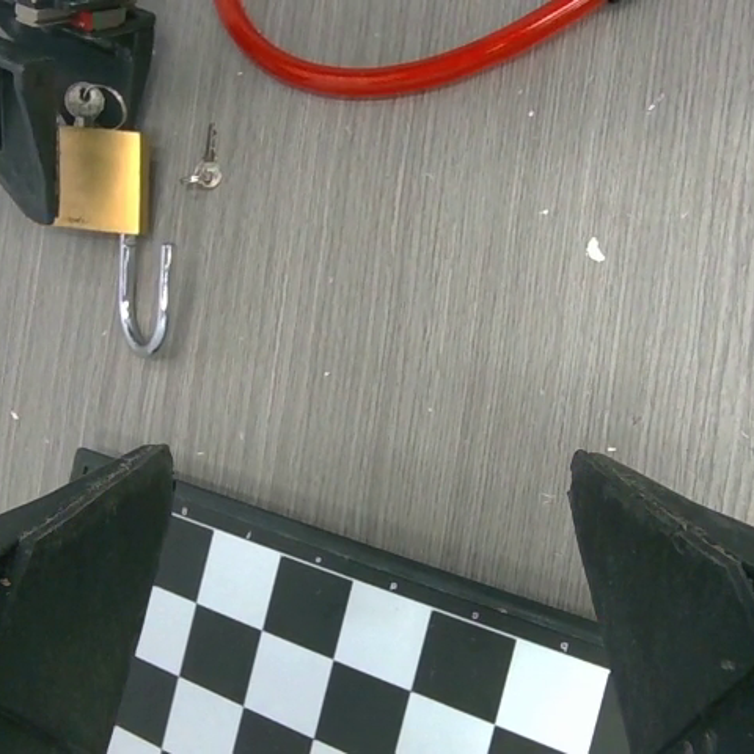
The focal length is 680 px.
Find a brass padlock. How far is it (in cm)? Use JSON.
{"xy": [101, 153], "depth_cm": 34.1}
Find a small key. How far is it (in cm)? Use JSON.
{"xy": [208, 173], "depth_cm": 34.9}
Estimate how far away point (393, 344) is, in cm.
31.2
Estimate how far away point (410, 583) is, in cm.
28.0
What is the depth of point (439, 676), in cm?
27.4
